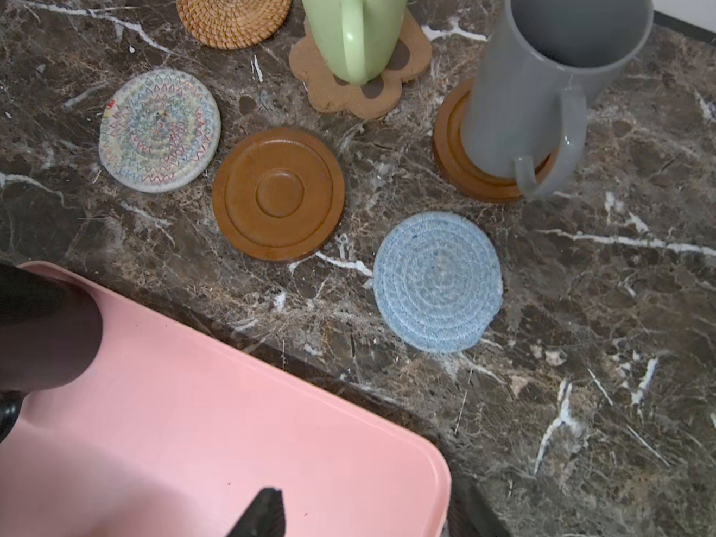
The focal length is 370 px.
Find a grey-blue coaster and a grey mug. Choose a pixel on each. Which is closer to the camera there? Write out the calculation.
Grey-blue coaster: pixel (438, 270), depth ≈ 29.3 cm
Grey mug: pixel (575, 21), depth ≈ 23.2 cm
Compare the depths: 23.2 < 29.3
Closer: grey mug
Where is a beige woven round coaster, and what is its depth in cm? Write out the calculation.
Position in the image: (232, 8)
Edges: (178, 11), (288, 11)
Size in the image = 288 - 178 = 110 px
Real size ≈ 10.2 cm
Depth = focal length * real size / size in the image = 370 * 10.2 / 110 = 34.3 cm
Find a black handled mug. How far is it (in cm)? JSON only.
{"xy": [21, 327], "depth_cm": 22.1}
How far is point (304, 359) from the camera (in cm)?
28.9
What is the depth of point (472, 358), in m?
0.288
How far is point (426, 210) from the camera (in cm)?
30.9
